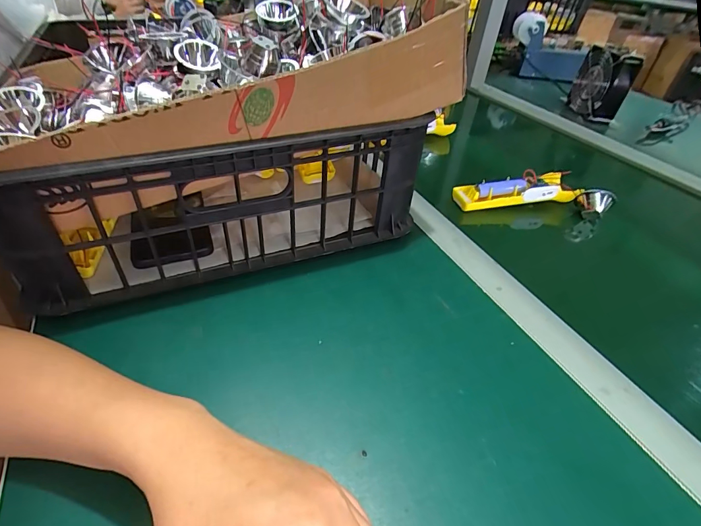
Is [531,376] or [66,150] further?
[531,376]

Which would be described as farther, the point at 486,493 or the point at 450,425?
the point at 450,425

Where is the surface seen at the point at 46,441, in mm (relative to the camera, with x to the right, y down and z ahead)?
(-168, 98, 204)

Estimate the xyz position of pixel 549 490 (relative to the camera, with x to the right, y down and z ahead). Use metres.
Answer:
(0.127, 0.146, 0.261)

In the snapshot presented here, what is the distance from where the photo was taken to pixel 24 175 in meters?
0.248

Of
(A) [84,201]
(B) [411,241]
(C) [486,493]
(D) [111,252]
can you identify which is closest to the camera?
(C) [486,493]

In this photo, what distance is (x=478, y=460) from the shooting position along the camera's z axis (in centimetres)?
27.1

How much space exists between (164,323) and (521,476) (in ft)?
0.979

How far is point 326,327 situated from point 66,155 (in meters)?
0.238

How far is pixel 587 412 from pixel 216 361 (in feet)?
0.952

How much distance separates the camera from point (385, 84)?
33.6cm

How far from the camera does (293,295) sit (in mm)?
369

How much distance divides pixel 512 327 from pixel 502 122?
0.897 m

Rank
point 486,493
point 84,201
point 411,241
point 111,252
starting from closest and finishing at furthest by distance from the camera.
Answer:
point 486,493 < point 84,201 < point 111,252 < point 411,241

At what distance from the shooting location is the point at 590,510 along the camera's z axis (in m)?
0.254

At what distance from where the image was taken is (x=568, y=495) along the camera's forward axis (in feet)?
0.852

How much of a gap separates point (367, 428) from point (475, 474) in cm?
7.5

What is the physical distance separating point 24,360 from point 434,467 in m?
0.271

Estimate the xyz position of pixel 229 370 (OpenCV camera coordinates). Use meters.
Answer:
(-0.100, 0.088, 0.311)

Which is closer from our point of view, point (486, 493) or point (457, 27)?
point (486, 493)

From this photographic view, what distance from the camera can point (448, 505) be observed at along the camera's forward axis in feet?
0.814

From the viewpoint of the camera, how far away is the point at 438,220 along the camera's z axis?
0.480 metres

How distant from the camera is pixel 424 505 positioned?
0.810ft
